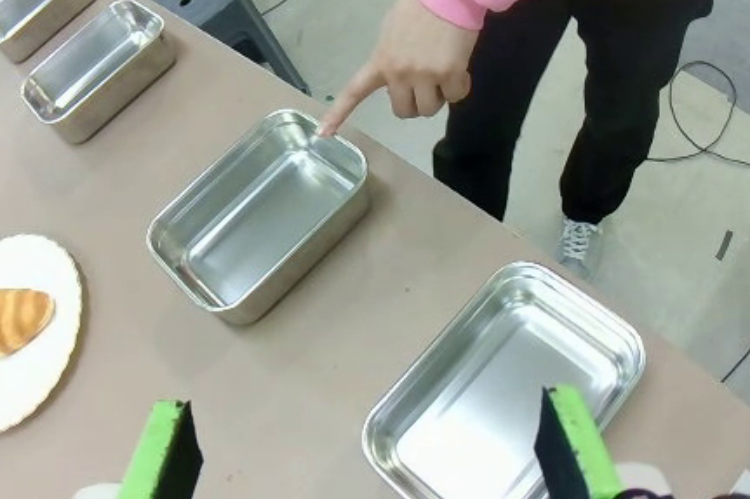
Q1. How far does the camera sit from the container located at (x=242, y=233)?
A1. 0.578 meters

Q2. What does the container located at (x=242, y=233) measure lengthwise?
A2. 0.190 meters

